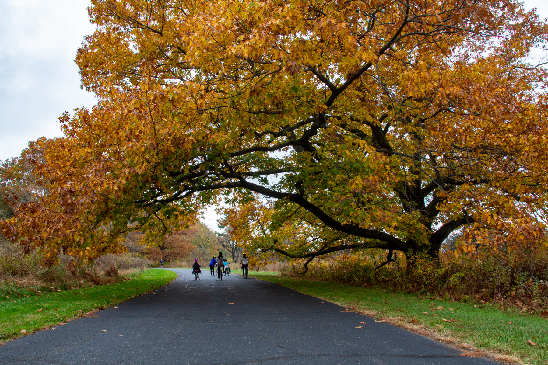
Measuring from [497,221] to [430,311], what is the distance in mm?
2807

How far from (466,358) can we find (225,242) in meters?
67.3

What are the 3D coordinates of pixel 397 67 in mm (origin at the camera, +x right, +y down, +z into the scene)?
(3870, -3602, 10055)

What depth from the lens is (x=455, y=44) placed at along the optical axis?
8469 millimetres

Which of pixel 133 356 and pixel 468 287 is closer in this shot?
pixel 133 356

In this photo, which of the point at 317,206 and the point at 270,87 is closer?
the point at 270,87

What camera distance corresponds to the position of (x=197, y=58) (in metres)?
6.56

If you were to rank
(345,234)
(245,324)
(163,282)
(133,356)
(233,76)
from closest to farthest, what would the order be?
(133,356) → (245,324) → (233,76) → (345,234) → (163,282)

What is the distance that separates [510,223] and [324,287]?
370 inches

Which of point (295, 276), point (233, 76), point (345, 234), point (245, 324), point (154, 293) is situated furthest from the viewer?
point (295, 276)

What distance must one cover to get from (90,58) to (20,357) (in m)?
10.8

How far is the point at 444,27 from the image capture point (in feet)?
23.2

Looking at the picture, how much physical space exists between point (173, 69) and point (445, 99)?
30.7 ft

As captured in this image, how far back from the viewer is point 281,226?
16.8 metres

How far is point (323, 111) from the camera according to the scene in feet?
30.2

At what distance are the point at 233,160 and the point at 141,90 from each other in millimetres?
5062

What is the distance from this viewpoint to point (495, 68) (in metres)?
10.4

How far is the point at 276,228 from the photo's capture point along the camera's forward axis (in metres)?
15.8

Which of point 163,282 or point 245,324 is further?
point 163,282

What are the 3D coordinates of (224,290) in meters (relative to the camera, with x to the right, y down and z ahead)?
(-2.06, 4.53, 13.38)

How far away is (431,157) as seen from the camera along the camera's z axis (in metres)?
10.8

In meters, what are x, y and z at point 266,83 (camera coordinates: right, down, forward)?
(-0.16, -2.17, 6.98)

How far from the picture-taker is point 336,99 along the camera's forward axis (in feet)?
32.9
